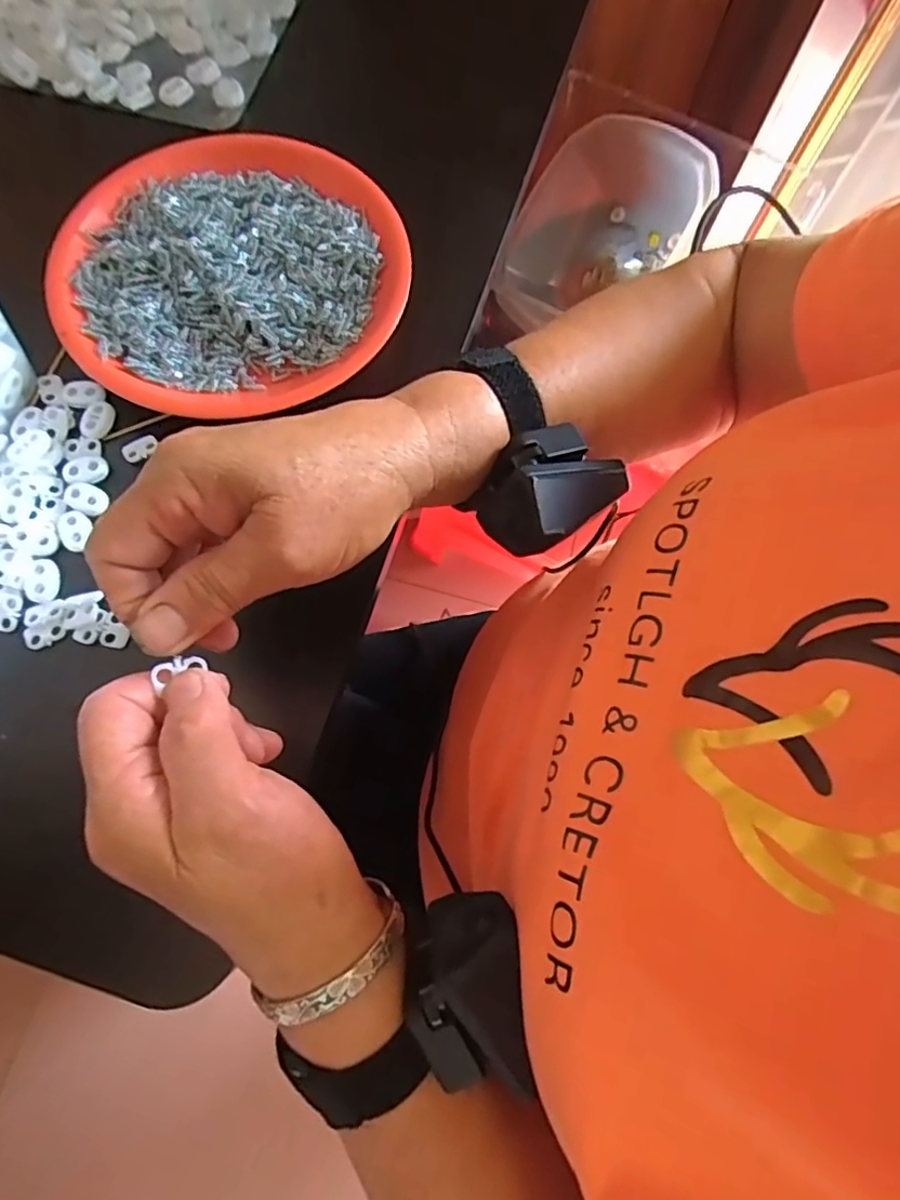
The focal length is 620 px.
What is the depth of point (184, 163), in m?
0.340
